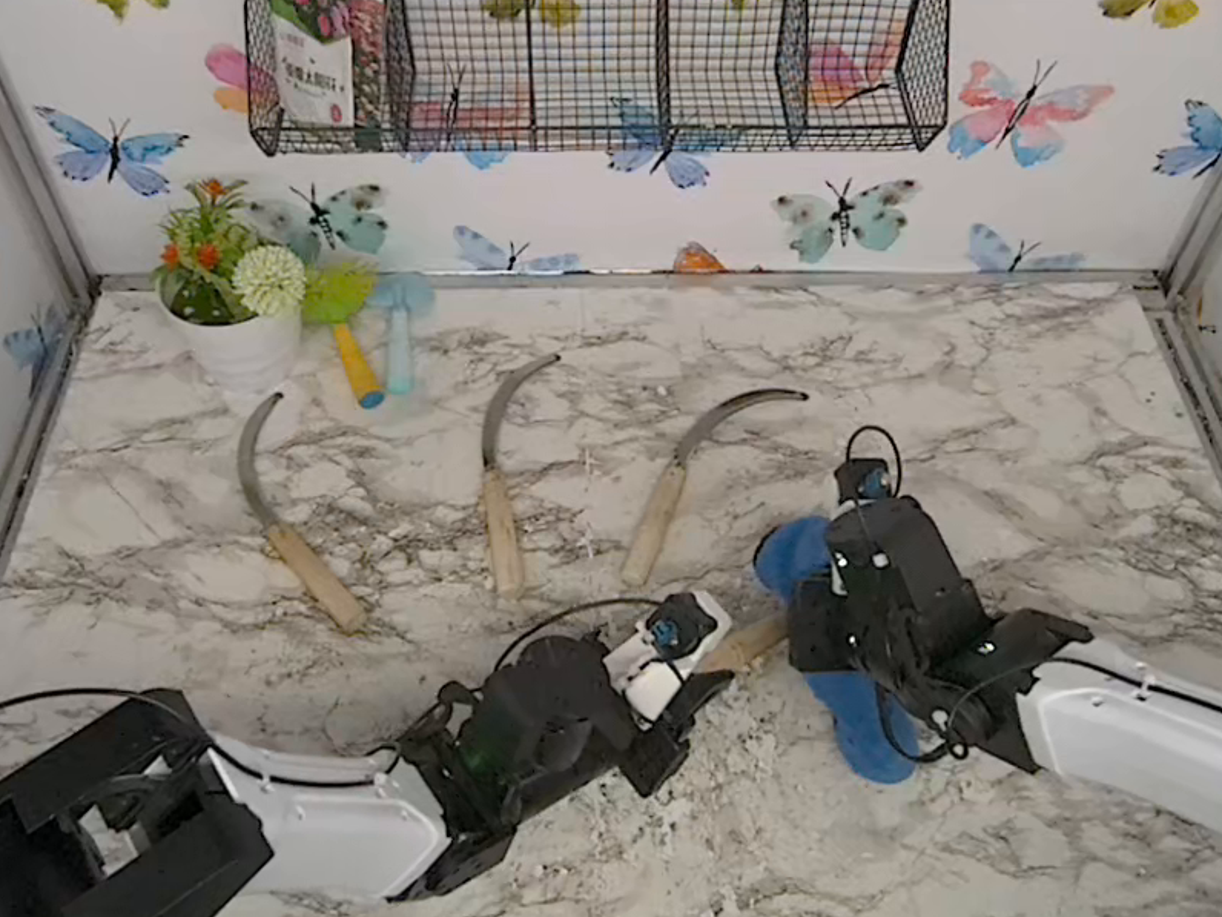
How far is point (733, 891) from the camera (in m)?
0.843
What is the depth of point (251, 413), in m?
1.118
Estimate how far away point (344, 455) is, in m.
1.092
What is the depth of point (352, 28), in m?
0.897
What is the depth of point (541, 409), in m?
1.122
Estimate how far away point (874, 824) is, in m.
0.873
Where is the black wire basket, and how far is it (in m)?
(826, 16), 0.986 m
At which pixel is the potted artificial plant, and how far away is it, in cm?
(231, 292), 102.3 cm
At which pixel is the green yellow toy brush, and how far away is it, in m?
(336, 298), 1.197 m
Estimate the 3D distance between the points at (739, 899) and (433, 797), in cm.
31.0
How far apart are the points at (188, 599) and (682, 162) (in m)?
0.629
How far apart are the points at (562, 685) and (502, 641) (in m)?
0.314
